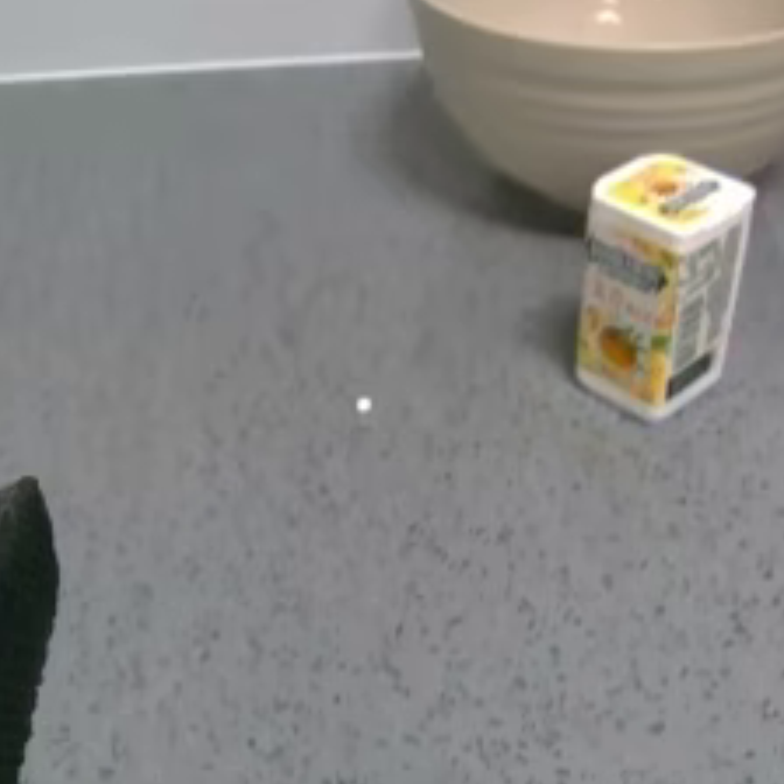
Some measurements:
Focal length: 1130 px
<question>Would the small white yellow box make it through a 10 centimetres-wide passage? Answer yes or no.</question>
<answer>yes</answer>
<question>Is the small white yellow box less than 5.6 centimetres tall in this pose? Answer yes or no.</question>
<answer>no</answer>
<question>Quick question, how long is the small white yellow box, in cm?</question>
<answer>8.7 centimetres</answer>
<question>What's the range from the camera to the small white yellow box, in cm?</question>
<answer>35.6 centimetres</answer>
